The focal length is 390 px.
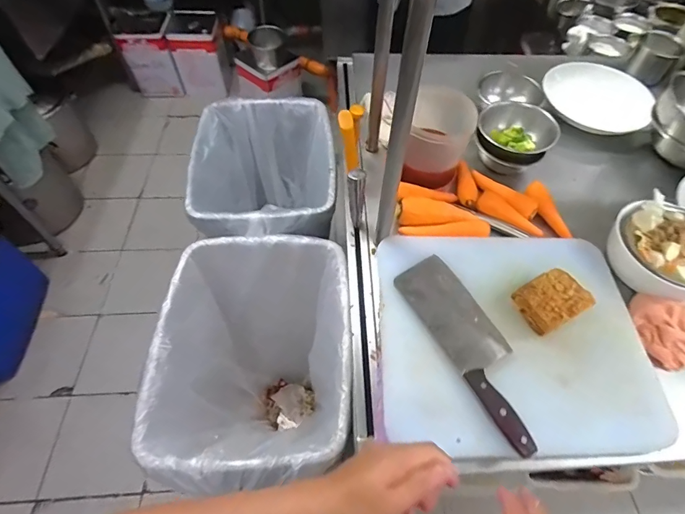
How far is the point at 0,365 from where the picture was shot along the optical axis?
1448mm

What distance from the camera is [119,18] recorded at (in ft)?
6.930

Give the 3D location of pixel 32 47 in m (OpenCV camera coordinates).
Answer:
(-1.191, -0.811, 1.601)

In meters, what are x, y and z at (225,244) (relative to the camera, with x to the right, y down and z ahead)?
(-0.259, -0.029, 0.899)

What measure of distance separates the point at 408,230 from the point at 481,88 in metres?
0.443

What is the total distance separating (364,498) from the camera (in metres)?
0.345

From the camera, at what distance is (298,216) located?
94.2 cm

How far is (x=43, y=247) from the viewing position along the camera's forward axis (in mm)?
1659

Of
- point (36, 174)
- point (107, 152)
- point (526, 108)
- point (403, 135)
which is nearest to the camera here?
point (403, 135)

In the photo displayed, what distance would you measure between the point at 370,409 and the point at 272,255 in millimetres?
491

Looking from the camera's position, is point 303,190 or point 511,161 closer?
point 511,161

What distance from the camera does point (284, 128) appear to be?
1.237m

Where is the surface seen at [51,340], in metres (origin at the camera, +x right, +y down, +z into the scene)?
(-1.056, 0.305, 1.497)

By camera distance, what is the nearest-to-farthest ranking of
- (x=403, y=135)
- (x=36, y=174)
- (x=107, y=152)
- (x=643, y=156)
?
(x=403, y=135), (x=643, y=156), (x=36, y=174), (x=107, y=152)

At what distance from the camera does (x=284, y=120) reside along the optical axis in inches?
47.84

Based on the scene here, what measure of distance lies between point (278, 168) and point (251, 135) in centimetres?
15.0

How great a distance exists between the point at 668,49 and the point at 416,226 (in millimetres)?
884

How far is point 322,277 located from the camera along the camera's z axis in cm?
93.4

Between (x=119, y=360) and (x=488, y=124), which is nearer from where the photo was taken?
(x=488, y=124)

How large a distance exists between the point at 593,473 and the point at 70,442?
5.121 feet

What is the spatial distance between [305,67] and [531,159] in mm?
1484

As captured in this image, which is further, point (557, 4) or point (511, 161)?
point (557, 4)

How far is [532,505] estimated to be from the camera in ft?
1.242
